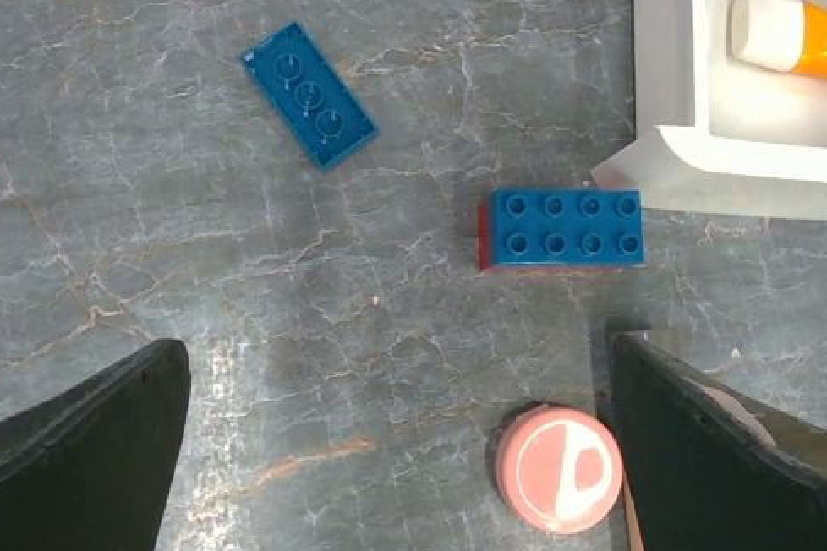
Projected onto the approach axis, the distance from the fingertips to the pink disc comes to 5.2 cm.
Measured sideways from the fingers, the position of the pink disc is 6.9 cm right.
